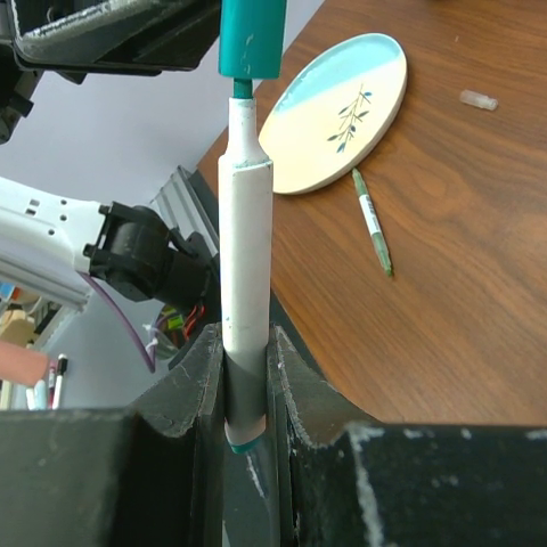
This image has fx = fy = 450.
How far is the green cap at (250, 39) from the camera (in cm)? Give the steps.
Real span ≈ 1.2 cm
Edge pixels: (220, 38), (283, 42)
Apparent span = √((283 − 220)² + (42 − 38)²) = 63 px
Depth = focal length × real span / apparent span = 450 × 1.2 / 63 = 8.6 cm
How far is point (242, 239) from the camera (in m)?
0.10
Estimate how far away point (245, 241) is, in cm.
10.4
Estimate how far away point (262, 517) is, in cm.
35.5
